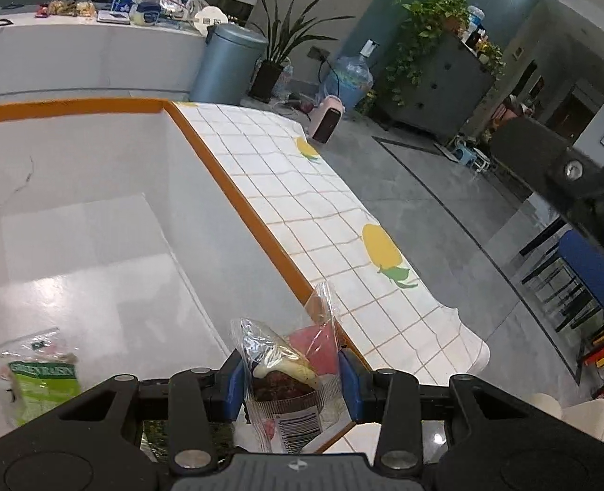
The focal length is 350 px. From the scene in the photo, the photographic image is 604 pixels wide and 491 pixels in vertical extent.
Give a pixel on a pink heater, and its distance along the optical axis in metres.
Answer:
[327,119], 1.583 metres

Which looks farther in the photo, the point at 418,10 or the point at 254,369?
the point at 418,10

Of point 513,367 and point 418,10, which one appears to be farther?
point 418,10

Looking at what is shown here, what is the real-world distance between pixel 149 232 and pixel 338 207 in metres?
0.270

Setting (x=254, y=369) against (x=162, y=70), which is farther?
(x=162, y=70)

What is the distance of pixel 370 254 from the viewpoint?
17.45 inches

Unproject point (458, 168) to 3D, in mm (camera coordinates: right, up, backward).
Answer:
(1395, 706, -2895)

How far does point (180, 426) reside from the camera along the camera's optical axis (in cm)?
6.7

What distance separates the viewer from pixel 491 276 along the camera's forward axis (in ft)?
5.438

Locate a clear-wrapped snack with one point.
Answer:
[287,374]

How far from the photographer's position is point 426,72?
7.354ft

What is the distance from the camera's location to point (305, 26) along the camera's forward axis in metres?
1.633

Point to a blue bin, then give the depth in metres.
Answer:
[228, 65], 1.310 metres

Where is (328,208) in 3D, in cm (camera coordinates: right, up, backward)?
(3.5, 5.1, -47.7)

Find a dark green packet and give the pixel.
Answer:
(156, 435)

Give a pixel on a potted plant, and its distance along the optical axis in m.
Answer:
[277, 49], 1.652 m

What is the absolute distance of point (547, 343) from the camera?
1.521 metres

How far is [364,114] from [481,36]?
139.0cm

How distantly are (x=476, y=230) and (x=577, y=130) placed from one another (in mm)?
3730

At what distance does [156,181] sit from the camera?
32.0 centimetres

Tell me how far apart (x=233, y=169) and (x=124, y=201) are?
0.166m

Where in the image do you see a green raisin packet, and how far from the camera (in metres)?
(40,378), 0.141 metres

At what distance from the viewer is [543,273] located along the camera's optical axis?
2209 millimetres
